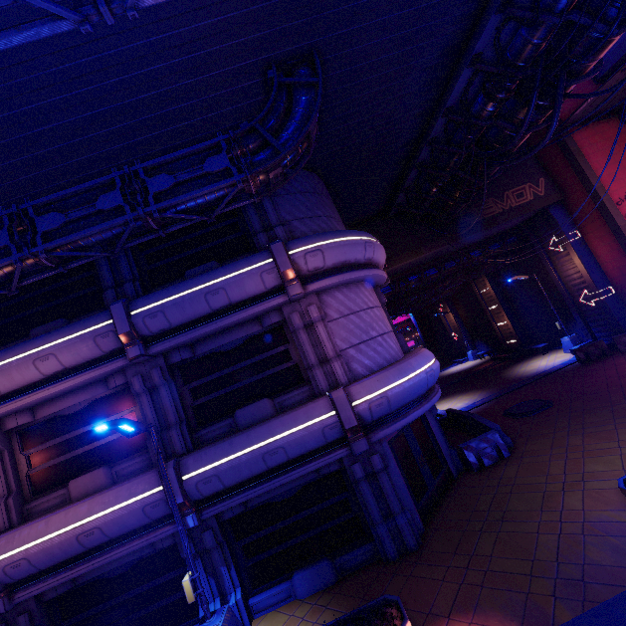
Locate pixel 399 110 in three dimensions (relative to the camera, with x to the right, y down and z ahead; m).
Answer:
(3.07, -7.17, 11.36)

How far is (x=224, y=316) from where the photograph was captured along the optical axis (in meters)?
9.37

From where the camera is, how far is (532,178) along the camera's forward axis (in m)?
20.1

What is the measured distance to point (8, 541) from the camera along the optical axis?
7904 millimetres

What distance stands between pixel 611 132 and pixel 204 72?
23.3 metres

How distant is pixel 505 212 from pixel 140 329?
20737mm

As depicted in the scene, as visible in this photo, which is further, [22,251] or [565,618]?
[22,251]

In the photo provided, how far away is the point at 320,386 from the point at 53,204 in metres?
8.01

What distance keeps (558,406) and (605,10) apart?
44.2ft

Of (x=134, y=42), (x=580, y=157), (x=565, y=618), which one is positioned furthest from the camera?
(x=580, y=157)

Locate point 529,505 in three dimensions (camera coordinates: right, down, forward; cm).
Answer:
(579, 513, 851)

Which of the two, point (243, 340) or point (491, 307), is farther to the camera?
point (491, 307)

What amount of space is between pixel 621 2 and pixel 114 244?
13.3 metres

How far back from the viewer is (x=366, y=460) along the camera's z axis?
9.10 metres

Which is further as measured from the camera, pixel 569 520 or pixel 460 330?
pixel 460 330

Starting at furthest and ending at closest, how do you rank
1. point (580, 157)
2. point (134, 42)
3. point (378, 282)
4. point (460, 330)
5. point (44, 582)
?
point (460, 330) > point (580, 157) > point (378, 282) > point (44, 582) > point (134, 42)

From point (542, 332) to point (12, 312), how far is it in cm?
3191

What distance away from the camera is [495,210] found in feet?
64.2

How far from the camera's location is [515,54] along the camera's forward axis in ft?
31.3

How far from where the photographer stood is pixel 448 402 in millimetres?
21957

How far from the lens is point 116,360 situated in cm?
905

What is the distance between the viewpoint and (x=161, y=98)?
24.7 feet

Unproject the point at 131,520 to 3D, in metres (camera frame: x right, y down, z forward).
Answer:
(-4.60, 5.25, 8.03)
